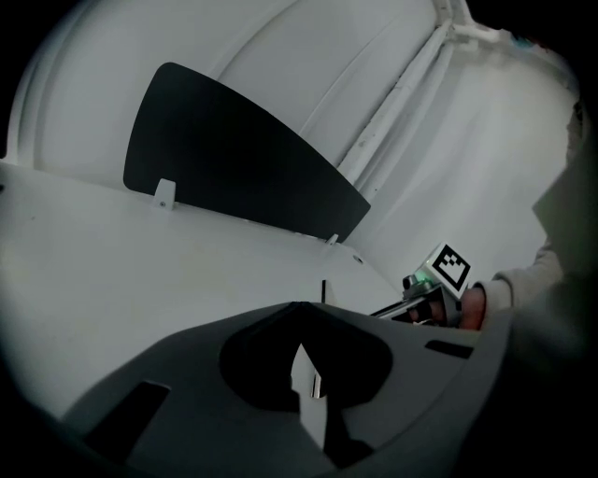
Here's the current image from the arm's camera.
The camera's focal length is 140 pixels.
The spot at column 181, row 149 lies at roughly 18.7 cm from the camera.
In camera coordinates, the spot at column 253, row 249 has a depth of 30.3 cm.
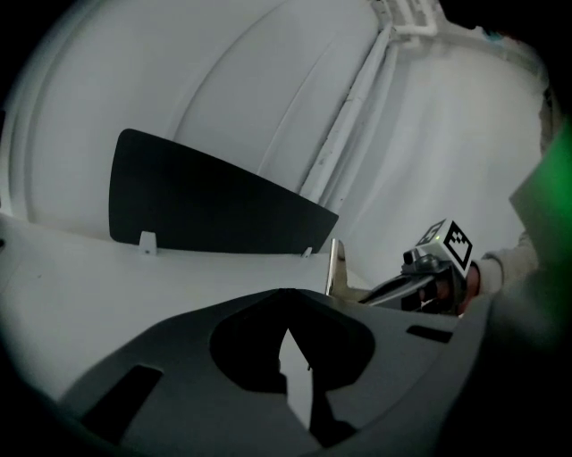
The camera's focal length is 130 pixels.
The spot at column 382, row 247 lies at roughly 75.2 cm from the camera.
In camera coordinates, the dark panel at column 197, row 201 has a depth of 25.7 cm.
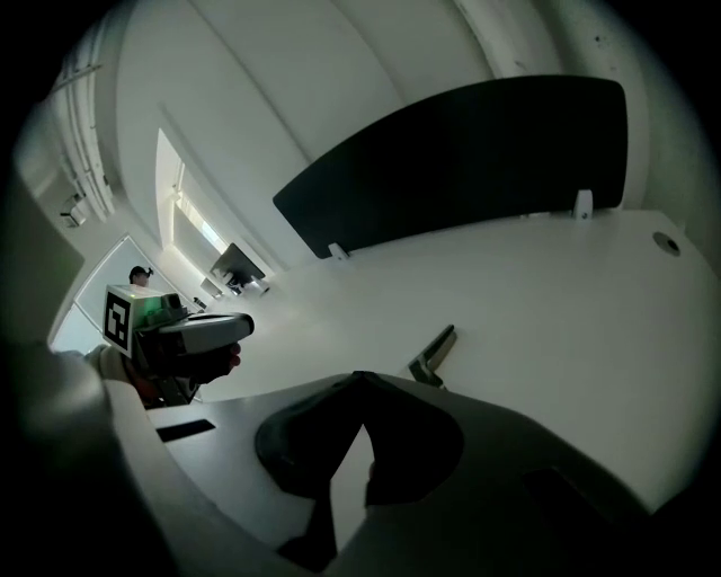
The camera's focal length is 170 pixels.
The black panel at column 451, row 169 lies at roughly 24.2 cm from the camera.
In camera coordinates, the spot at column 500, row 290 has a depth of 20.0 cm.
